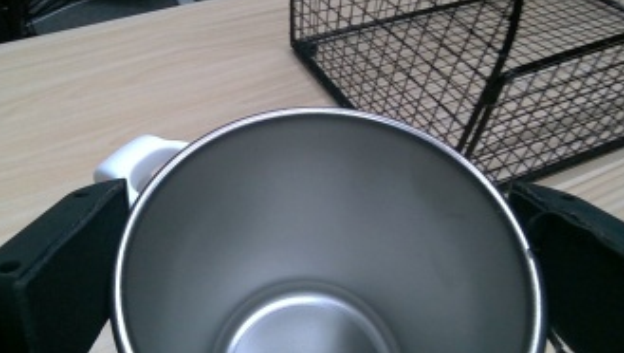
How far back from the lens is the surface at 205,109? 30.4 centimetres
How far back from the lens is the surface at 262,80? 32.9 centimetres
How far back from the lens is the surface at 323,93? 32.2 centimetres
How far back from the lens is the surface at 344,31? 37.7 centimetres
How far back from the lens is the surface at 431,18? 40.3 centimetres
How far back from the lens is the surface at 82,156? 26.6 centimetres
